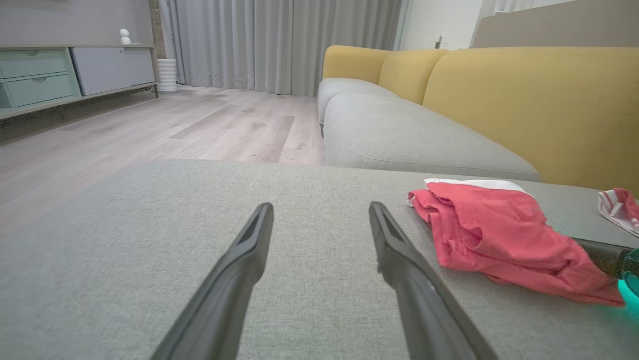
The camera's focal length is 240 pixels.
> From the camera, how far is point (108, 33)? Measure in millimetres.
2130 mm
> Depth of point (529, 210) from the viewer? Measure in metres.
0.263 m
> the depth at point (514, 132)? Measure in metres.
0.809 m
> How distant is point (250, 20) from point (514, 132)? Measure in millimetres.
3374 mm
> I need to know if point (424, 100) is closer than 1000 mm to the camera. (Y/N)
N
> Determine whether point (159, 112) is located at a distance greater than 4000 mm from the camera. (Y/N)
N
